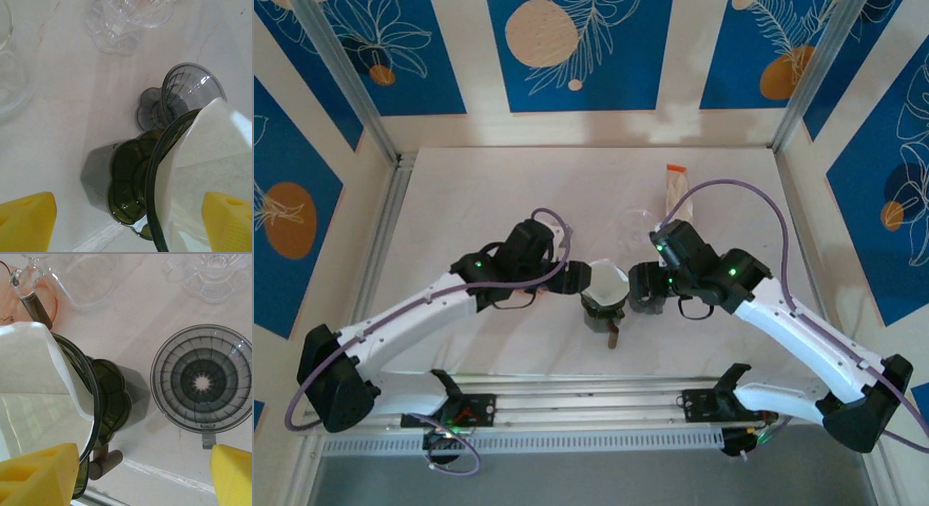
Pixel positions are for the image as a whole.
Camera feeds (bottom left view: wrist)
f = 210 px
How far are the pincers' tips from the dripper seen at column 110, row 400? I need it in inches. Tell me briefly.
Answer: 4.4 inches away.
